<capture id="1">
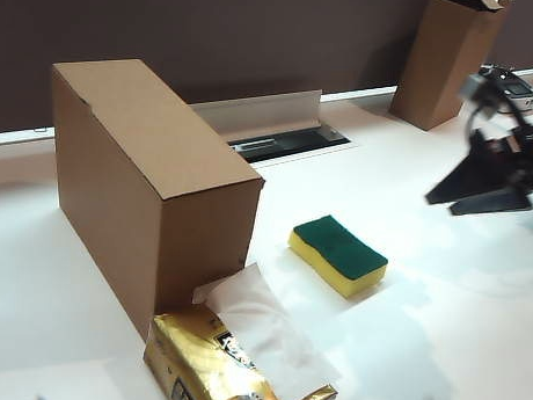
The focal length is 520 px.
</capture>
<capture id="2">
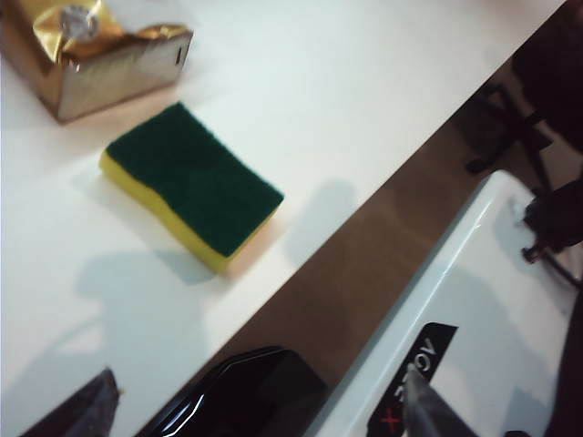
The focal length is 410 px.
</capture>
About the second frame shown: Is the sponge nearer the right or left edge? left
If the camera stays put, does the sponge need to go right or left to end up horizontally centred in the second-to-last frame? left
